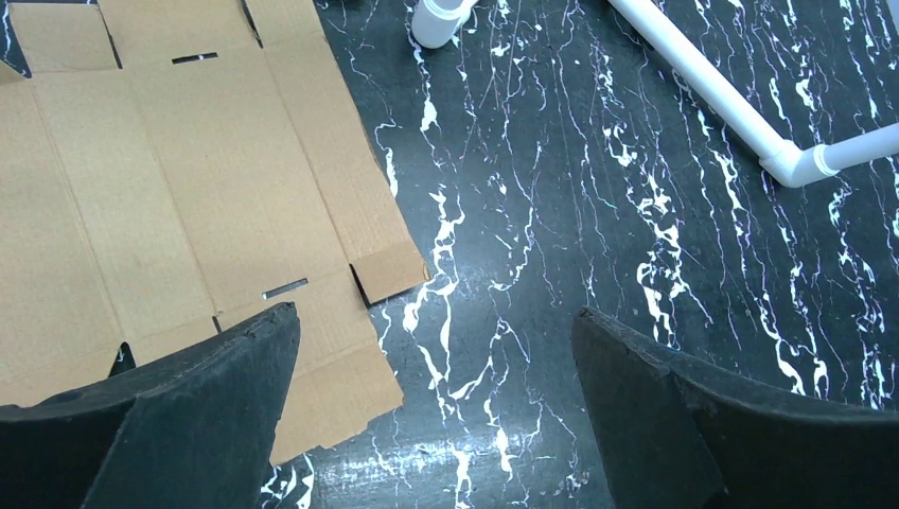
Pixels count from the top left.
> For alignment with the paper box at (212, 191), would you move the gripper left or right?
left
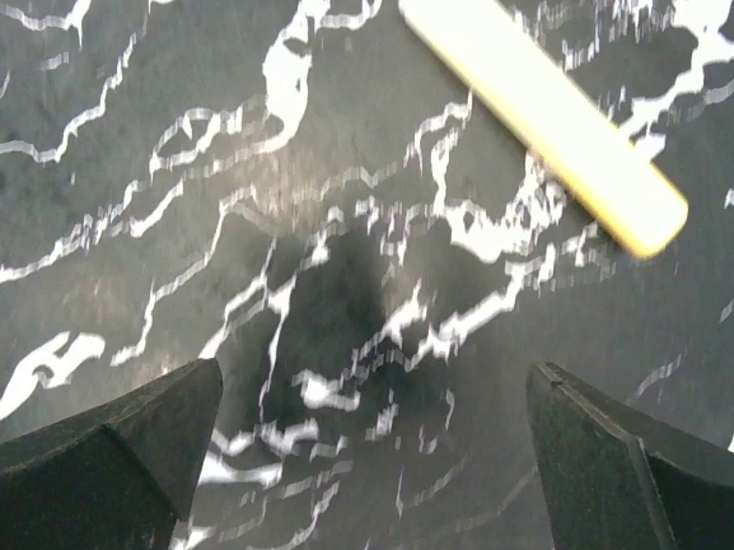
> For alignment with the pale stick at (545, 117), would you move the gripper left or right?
right
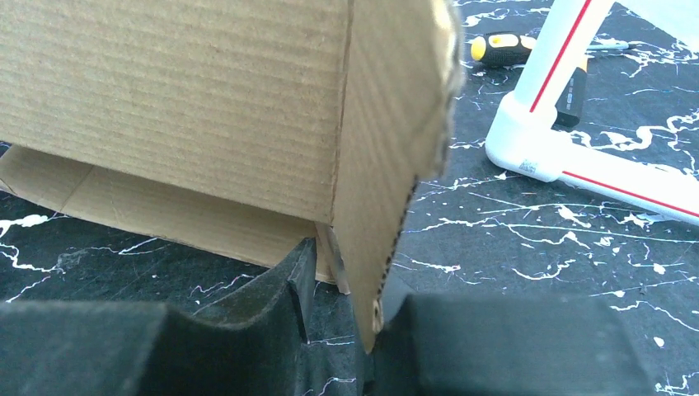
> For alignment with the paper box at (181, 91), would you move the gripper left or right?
left
